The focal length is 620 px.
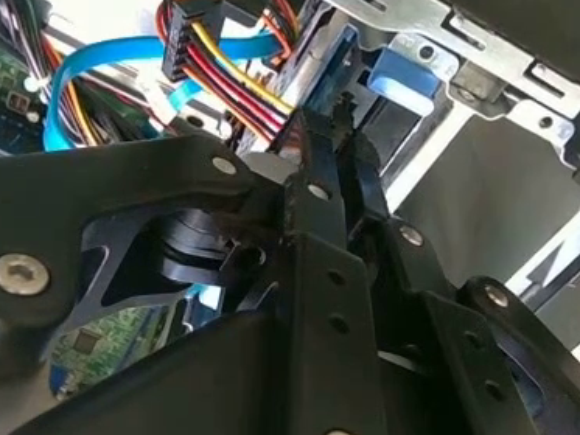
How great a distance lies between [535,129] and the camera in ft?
0.509

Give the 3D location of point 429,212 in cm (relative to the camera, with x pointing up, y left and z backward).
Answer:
(0.3, -6.8, -29.9)

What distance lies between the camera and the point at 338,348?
0.081 meters

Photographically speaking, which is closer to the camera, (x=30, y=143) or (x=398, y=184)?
(x=398, y=184)

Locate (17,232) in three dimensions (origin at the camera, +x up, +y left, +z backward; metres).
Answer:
(-0.002, 0.035, -0.078)

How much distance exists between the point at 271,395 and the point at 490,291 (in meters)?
0.063

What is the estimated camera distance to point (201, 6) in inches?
5.91

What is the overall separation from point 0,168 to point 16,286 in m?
0.022

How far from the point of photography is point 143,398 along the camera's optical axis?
2.78 inches

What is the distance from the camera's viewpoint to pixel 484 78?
15.2 centimetres

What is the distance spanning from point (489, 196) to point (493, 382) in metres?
0.171

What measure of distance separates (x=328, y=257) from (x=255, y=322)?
1.7 centimetres

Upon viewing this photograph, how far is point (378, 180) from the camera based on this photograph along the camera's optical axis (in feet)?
0.485

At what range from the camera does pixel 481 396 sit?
8.6cm

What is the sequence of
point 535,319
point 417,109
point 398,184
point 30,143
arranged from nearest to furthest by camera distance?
point 535,319, point 417,109, point 398,184, point 30,143

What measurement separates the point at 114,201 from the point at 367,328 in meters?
0.042

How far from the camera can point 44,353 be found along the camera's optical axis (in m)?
0.074

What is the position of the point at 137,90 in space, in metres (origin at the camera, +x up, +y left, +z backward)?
(0.059, 0.071, -0.283)

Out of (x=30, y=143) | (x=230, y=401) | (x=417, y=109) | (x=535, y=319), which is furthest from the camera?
(x=30, y=143)

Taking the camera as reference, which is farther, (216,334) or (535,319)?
(535,319)

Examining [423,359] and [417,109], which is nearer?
[423,359]

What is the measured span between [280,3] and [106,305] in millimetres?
128

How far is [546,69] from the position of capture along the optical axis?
0.441ft
